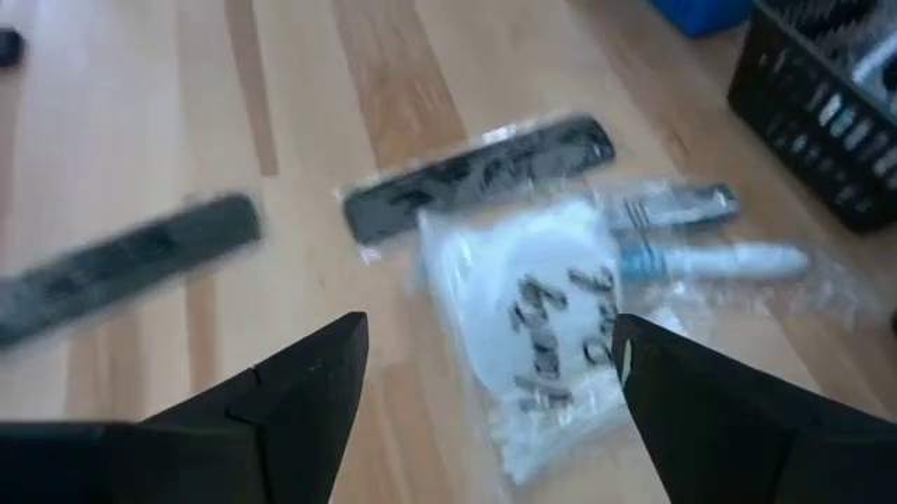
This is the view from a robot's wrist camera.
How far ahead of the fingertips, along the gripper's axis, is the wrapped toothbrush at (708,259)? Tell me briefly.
It's 7.0 cm.
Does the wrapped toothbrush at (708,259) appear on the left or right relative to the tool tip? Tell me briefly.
I'd say right.
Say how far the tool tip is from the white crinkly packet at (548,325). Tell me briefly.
It measures 4.0 cm.
